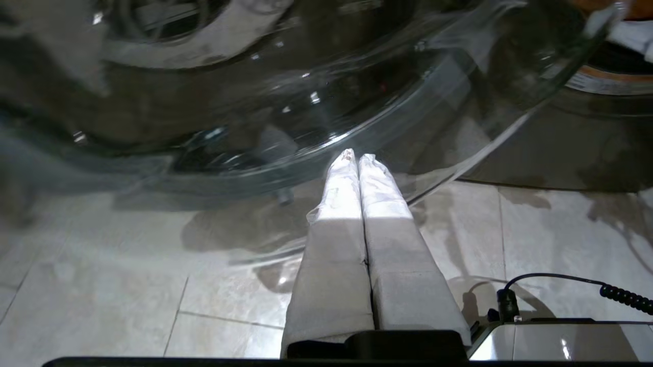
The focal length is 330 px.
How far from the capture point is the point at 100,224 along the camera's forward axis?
0.810 meters

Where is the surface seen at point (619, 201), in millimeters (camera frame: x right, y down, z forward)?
(792, 38, 885)

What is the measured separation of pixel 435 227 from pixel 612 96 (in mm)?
434

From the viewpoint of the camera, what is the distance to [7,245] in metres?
0.783

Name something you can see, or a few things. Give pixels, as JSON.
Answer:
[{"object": "open door", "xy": [316, 102]}]

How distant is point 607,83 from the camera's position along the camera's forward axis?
552 mm

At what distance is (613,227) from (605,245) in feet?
0.205

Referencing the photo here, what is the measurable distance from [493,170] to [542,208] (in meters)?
0.210

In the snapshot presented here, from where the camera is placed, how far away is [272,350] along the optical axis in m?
0.707

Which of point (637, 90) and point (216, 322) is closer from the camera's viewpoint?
point (637, 90)

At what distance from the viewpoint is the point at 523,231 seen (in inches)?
33.02

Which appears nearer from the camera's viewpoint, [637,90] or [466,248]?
[637,90]

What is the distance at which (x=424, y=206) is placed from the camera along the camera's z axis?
85.2cm

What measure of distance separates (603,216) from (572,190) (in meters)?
0.102

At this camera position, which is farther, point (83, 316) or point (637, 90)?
point (83, 316)

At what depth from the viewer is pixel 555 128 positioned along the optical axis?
63.0 cm

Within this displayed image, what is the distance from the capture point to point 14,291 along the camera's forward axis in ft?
2.434

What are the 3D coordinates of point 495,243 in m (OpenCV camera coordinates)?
(0.421, 0.142, 0.822)
